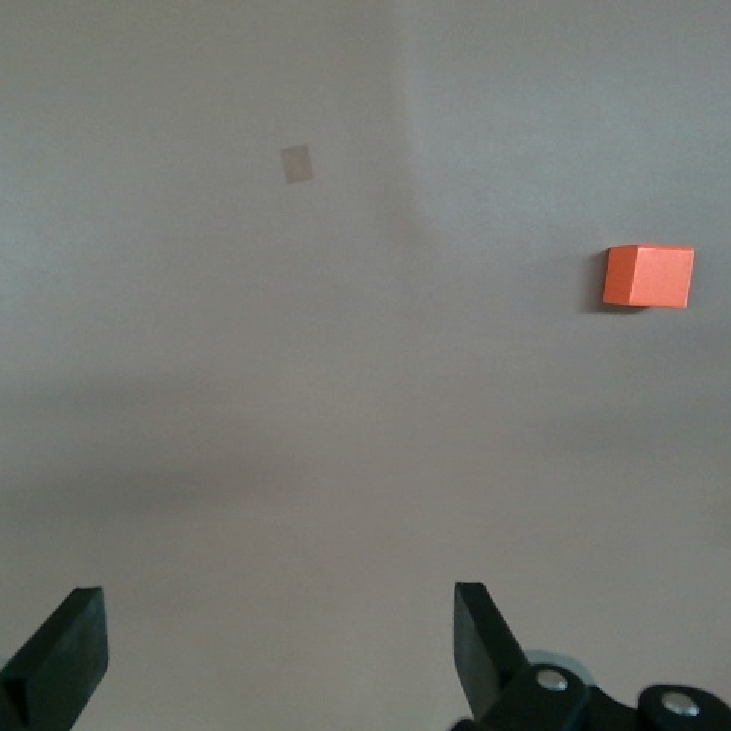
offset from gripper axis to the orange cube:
275 mm right; 113 mm up
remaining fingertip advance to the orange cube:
322 mm
